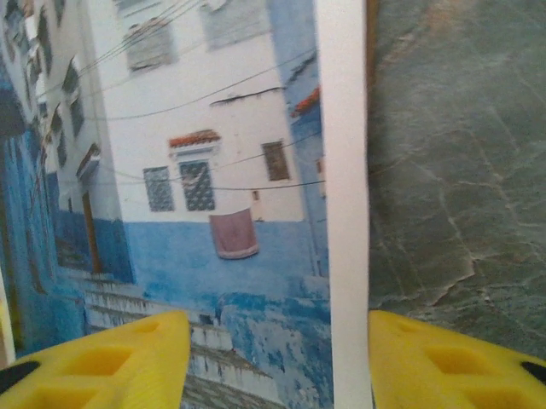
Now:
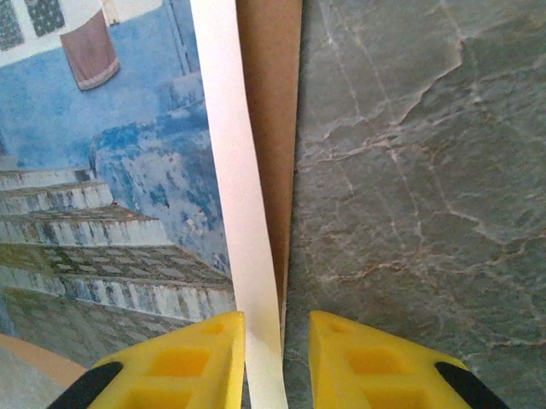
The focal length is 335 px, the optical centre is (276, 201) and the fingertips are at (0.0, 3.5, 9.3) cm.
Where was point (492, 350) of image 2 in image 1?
out of view
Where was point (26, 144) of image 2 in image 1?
[157, 282]
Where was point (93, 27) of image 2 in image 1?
[240, 218]
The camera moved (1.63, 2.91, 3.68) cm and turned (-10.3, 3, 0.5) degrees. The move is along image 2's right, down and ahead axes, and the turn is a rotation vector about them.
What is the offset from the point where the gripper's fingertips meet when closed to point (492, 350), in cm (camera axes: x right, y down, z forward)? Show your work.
Same point in image 1: out of view, so can't triangulate
Depth ~ 7.5 cm
Right of the camera = (x - centre x) * depth / focal length = (492 - 276) * 7.5 / 335 = 4.8 cm
Down from the camera = (y - centre y) * depth / focal length = (350 - 201) * 7.5 / 335 = 3.3 cm
Offset = (right, down, depth) - fingertips = (4.8, 3.3, 7.5) - (0.0, 3.5, 9.3) = (4.8, -0.2, -1.8) cm
Between the fingers? maybe
